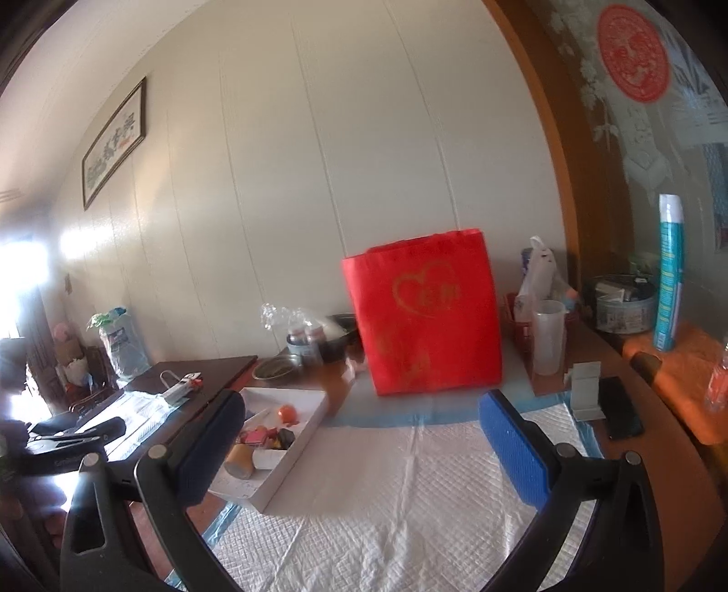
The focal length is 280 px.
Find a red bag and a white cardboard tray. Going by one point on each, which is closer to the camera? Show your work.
Red bag: at (426, 307), depth ≈ 47.0 cm
White cardboard tray: at (261, 492), depth ≈ 32.7 cm
Depths: 32.7 < 47.0
Closer: white cardboard tray
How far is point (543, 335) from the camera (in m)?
0.44
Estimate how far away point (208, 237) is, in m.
1.08
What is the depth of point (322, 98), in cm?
79.6
